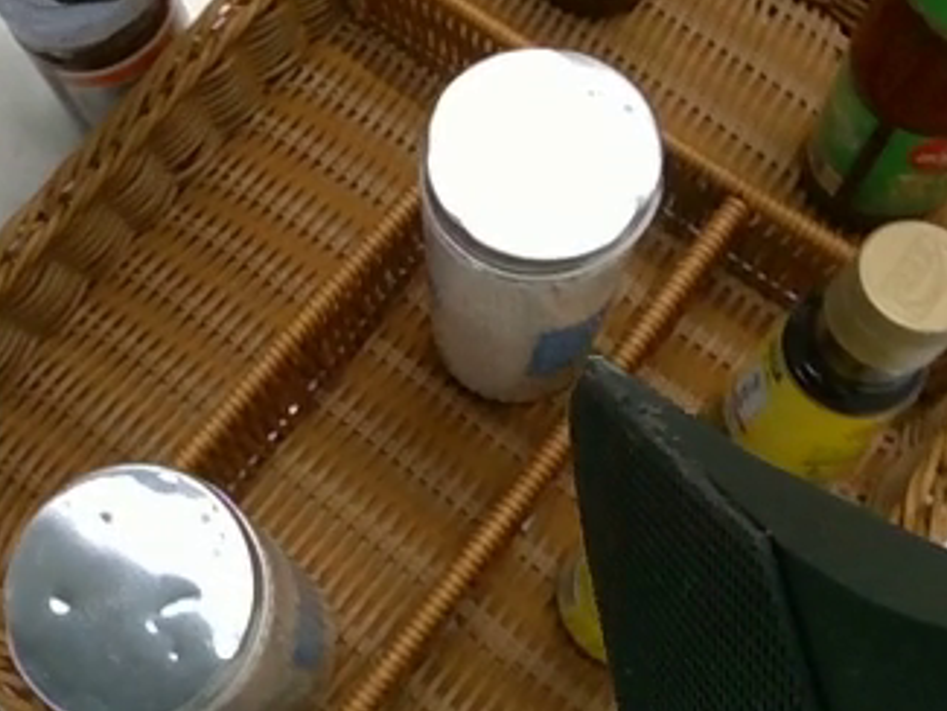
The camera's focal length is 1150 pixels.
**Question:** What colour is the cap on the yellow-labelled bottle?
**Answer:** Pale gold or beige

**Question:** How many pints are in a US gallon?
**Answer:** There are eight pints in a US gallon.

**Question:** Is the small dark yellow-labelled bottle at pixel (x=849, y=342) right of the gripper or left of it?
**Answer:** right

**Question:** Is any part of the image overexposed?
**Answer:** Yes, the shiny top of the container near the upper middle is blown out to white.

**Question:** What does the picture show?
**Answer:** A dark gripper finger reaches over a divided wicker basket holding metal-topped containers and bottles.

